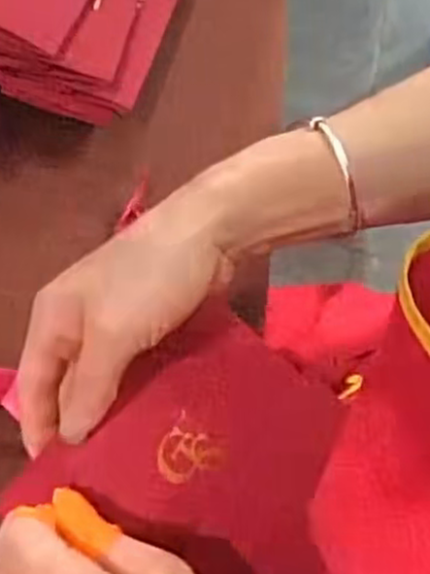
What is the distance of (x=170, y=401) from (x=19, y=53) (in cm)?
20.3

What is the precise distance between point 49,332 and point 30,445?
0.050m

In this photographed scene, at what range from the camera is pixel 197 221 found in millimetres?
296

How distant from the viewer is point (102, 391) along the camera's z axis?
0.301 metres

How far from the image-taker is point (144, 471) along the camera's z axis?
0.333 meters

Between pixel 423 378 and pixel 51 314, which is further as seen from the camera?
pixel 51 314

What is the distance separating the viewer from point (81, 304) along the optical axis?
30.0cm

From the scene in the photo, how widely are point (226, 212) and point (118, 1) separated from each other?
0.198 meters

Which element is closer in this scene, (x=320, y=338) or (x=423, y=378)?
(x=423, y=378)

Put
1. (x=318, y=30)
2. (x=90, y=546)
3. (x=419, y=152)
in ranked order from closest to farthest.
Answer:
(x=90, y=546) → (x=419, y=152) → (x=318, y=30)

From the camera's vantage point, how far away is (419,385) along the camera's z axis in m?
0.247

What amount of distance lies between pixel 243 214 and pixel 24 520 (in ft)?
0.470

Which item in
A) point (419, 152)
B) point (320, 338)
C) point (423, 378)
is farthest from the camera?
point (320, 338)

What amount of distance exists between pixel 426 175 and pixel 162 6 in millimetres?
211

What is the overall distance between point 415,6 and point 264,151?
41.80 inches

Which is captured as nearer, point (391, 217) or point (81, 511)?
point (81, 511)

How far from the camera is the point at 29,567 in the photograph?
26.7cm

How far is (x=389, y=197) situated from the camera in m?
0.333

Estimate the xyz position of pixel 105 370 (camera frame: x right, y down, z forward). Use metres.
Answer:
(-0.043, 0.033, 0.298)

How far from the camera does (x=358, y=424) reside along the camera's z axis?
27.9 centimetres

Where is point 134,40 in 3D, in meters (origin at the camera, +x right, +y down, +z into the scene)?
(-0.047, -0.145, 0.427)

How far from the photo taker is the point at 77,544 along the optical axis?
0.909 ft

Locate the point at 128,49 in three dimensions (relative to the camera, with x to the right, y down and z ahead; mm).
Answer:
(-50, -138, 421)
